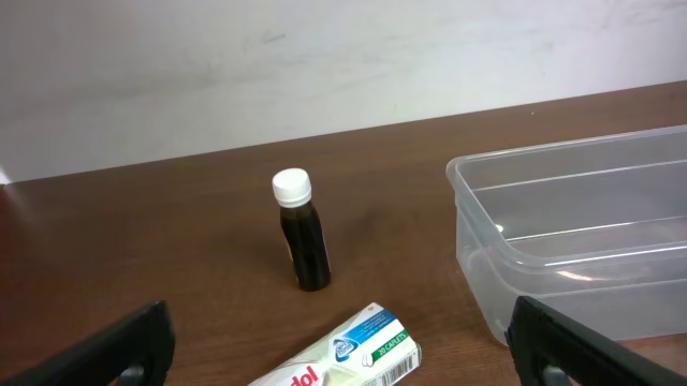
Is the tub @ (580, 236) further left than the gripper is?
nope
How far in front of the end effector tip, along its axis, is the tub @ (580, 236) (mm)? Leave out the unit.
216
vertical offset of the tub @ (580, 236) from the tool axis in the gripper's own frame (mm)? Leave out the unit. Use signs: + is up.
-115
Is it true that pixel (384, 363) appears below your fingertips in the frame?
yep
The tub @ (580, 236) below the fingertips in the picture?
nope
